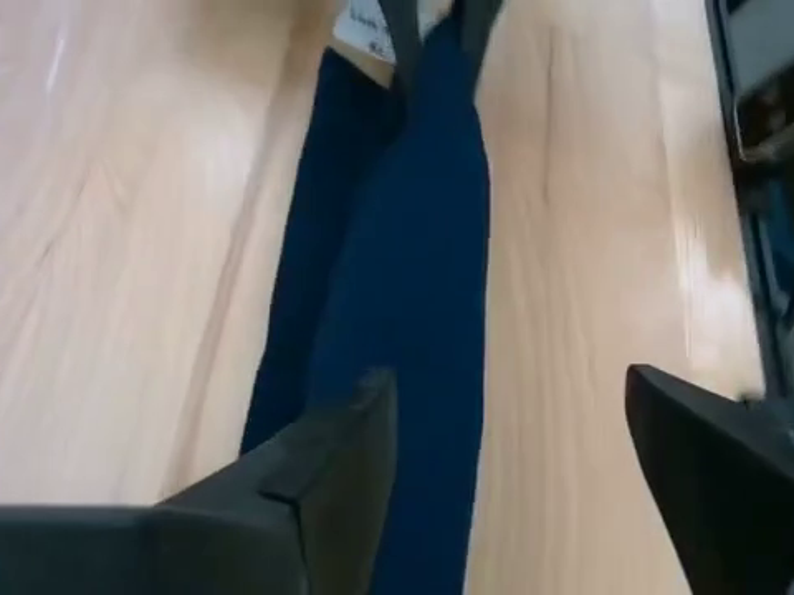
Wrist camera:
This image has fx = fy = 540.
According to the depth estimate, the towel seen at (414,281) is 193 millimetres from the camera.
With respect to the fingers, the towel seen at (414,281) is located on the left.
